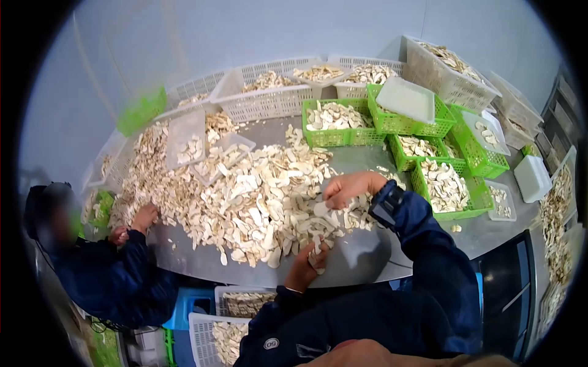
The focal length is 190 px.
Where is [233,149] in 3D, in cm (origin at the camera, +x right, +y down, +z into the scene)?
(-30.1, -13.6, 74.9)

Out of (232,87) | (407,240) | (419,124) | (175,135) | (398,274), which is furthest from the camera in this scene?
(232,87)

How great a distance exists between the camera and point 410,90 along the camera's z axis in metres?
0.611

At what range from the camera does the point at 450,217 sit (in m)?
0.505

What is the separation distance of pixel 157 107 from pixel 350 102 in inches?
42.72

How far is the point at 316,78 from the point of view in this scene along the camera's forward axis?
714 mm

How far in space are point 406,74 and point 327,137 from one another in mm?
734

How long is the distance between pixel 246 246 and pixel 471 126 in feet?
2.977

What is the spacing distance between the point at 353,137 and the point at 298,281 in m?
0.550

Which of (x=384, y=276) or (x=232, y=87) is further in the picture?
(x=232, y=87)

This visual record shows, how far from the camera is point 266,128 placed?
858 millimetres

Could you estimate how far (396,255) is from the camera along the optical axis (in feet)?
1.606

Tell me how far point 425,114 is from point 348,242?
0.510 metres

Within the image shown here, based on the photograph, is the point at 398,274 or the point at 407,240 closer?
the point at 407,240

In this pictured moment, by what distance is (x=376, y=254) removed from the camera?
50.6 cm

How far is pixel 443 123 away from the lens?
1.779 feet

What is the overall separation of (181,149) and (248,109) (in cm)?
37.9

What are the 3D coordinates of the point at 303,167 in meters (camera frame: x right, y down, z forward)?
(-0.003, -0.045, 0.602)

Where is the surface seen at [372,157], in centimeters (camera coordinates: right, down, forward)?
(27.1, -9.4, 70.2)

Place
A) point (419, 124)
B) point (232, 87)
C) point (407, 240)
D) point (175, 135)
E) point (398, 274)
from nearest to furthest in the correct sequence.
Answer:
point (407, 240), point (398, 274), point (419, 124), point (175, 135), point (232, 87)

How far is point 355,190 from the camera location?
411 mm

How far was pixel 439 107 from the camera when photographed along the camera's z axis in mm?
611

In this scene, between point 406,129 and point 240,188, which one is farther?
point 406,129
